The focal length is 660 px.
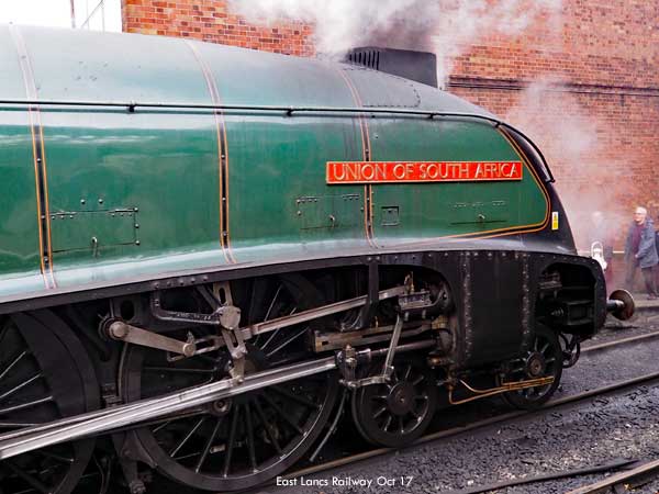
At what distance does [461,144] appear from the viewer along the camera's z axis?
15.0ft

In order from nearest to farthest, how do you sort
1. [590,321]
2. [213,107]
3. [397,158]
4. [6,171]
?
1. [6,171]
2. [213,107]
3. [397,158]
4. [590,321]

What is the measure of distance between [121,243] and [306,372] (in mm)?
1285

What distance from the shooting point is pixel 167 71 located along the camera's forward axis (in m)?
3.63

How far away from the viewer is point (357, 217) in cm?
420

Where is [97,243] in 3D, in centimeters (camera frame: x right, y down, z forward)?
(-117, -2, 333)

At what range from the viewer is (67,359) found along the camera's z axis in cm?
327

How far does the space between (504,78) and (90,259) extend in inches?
303

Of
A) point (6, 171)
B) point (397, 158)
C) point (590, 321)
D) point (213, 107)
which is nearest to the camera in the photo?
point (6, 171)

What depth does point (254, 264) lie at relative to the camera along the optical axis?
3559 mm

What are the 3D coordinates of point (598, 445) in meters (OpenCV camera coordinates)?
(1.88, 1.39, 4.63)

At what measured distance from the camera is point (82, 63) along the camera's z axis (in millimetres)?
3420

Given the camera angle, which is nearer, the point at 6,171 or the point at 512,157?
the point at 6,171

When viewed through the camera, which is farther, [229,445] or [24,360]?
[229,445]

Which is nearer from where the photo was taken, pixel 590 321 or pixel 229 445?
pixel 229 445

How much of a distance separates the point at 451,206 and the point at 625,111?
25.2 ft

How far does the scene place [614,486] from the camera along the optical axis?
3.94m

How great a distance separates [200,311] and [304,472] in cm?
129

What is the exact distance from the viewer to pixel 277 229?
388cm

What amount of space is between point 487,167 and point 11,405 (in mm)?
3326

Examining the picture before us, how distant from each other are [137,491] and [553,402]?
3395mm

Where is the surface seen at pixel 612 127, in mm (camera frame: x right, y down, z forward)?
(4571, -1926, 10688)

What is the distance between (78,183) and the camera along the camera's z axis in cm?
327
